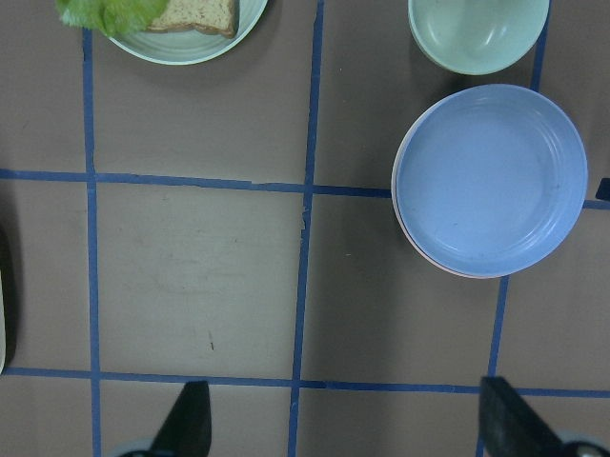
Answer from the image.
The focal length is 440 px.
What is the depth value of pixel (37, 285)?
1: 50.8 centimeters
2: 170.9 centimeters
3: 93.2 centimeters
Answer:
1
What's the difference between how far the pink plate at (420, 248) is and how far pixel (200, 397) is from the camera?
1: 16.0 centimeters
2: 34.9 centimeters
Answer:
2
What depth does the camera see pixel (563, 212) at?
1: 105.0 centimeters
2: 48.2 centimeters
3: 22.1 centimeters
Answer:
2
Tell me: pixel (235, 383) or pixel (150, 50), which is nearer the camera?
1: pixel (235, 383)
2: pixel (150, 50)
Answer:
2
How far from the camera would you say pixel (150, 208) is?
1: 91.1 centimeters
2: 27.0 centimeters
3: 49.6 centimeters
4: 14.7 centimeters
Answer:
3
